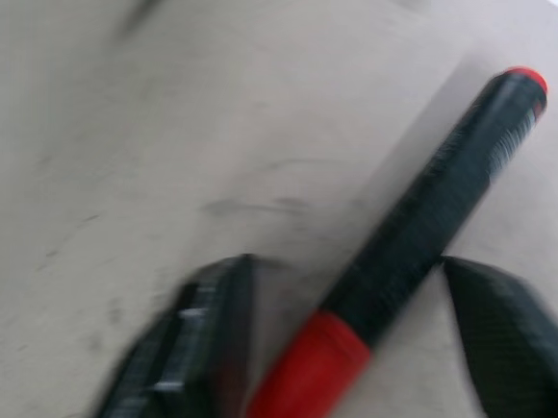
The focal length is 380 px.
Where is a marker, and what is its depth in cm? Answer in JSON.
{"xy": [328, 355], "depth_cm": 8.6}
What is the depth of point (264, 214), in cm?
10.5
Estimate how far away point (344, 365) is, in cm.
8.6
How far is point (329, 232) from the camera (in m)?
0.10
